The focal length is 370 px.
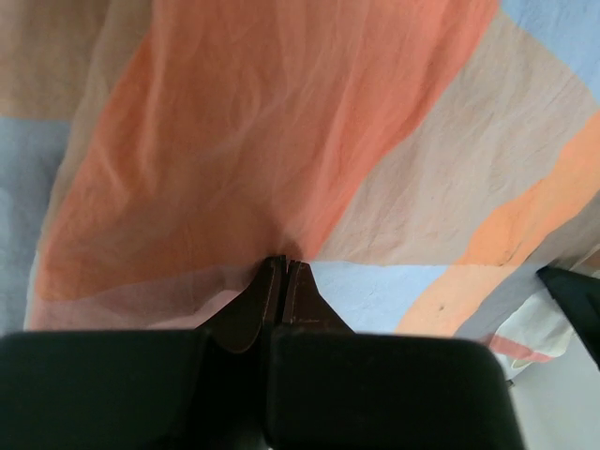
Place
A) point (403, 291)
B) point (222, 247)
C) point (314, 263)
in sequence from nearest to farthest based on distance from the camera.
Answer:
1. point (222, 247)
2. point (314, 263)
3. point (403, 291)

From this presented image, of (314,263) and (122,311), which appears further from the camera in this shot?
(314,263)

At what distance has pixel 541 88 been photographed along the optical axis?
0.140m

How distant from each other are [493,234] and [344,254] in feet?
0.336

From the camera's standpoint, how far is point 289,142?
107mm

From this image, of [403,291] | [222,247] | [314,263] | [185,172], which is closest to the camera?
[185,172]

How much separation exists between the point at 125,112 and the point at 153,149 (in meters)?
0.011

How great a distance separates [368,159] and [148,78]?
73 millimetres

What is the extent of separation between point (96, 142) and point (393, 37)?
0.267 feet

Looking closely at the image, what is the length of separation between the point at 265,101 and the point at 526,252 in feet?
0.757

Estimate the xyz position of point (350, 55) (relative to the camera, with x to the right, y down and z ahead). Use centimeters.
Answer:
(1.3, -4.6, 9.7)

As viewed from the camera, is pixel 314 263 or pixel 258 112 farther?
pixel 314 263

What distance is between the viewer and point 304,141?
0.108 metres

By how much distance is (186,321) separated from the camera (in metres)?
0.136

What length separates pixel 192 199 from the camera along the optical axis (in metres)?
0.106

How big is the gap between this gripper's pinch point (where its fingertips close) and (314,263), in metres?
0.013

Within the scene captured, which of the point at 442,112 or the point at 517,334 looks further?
the point at 517,334

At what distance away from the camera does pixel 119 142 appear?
3.52 inches

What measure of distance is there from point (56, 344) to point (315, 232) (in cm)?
10.7

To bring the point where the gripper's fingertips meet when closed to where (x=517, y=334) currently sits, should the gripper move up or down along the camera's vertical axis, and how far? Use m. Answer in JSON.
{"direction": "down", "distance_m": 0.087}

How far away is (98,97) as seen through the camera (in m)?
0.083

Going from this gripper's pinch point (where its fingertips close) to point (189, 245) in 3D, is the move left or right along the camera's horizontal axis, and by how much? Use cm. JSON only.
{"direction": "left", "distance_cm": 2.9}

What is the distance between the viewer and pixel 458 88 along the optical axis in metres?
0.121

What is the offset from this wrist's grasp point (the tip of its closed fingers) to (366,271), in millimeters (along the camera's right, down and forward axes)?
(37, 4, 25)

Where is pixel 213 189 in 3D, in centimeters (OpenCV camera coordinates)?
(-2.5, -1.1, 10.7)

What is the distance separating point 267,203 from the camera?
0.116 meters

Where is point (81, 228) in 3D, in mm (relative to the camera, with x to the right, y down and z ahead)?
(-58, 0, 97)
